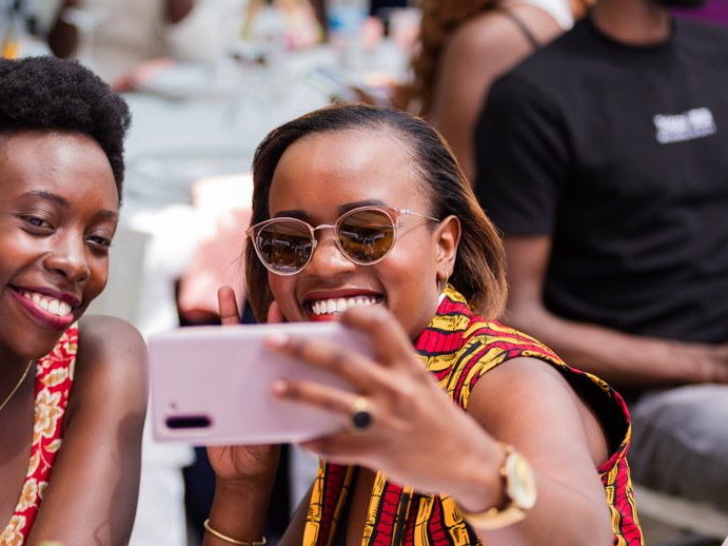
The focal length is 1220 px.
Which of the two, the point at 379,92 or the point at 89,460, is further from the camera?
the point at 379,92

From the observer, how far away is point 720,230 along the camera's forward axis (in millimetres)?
3263

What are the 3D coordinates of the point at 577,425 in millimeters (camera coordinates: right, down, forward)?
(250, 178, 1433)

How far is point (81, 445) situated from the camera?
1.72 metres

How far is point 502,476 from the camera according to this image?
45.0 inches

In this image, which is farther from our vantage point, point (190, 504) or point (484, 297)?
point (190, 504)

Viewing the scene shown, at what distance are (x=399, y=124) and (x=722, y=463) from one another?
1.56 meters

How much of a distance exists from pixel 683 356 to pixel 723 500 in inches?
15.1

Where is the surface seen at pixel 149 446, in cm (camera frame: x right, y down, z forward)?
(-46, 37, 258)

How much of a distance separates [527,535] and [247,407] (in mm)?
328

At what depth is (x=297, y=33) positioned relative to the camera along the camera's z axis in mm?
5919

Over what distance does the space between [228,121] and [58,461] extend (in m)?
2.68

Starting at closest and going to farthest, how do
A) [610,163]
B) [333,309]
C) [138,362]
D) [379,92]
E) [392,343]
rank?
[392,343]
[333,309]
[138,362]
[610,163]
[379,92]

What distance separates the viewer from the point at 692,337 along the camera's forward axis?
3.22 m

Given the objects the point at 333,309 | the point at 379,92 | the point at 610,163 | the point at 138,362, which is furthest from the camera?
the point at 379,92

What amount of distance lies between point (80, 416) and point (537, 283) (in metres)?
1.62

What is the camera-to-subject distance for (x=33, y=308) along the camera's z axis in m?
1.67

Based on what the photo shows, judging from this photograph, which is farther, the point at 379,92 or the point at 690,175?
the point at 379,92

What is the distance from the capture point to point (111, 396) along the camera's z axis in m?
1.78

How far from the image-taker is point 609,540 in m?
1.31

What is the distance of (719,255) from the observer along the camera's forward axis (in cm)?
328

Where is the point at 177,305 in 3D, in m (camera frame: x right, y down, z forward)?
(-0.49, 0.08, 3.19)

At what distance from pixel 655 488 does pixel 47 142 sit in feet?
6.42
